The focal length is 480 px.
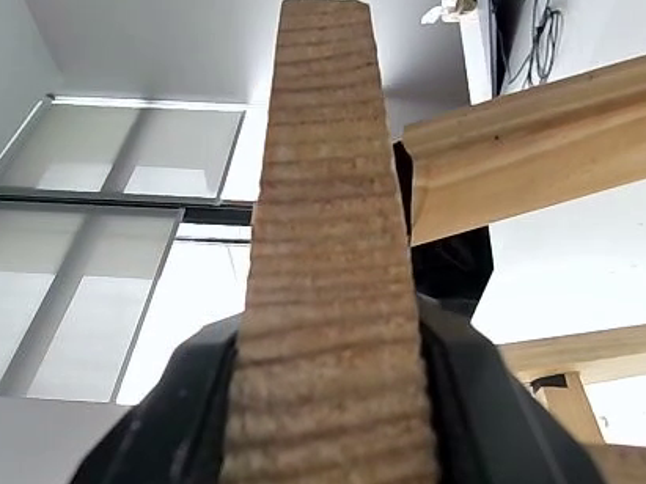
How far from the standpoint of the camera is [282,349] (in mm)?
75

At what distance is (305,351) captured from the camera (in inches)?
2.92

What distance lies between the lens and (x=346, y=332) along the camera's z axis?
0.248 ft

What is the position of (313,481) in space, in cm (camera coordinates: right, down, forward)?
(-0.1, 3.4, 6.4)

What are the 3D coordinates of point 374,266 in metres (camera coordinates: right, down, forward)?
(0.009, 0.004, 0.084)

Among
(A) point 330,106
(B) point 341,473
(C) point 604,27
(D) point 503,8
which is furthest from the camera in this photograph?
(D) point 503,8

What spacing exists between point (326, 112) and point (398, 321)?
5.9cm

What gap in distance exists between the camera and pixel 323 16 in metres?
0.144

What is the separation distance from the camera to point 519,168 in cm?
13.3

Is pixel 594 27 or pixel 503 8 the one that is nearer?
pixel 594 27

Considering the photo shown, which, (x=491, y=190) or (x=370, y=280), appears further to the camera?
(x=491, y=190)

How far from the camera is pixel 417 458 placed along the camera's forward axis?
0.064 m

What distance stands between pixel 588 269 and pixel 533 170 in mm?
407

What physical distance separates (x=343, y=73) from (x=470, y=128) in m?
0.036

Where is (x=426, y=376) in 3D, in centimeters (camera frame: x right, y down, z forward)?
(1.6, 2.0, 7.0)

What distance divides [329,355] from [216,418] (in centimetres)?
1.9

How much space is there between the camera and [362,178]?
0.326 ft

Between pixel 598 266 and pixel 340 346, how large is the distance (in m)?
0.466

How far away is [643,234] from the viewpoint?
0.387 m

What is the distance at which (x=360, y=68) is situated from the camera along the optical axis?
0.415 feet

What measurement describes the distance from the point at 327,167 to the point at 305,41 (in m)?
0.051

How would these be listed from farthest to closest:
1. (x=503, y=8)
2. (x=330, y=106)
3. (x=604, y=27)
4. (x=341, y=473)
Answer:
(x=503, y=8) > (x=604, y=27) > (x=330, y=106) > (x=341, y=473)

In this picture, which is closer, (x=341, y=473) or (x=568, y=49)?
(x=341, y=473)
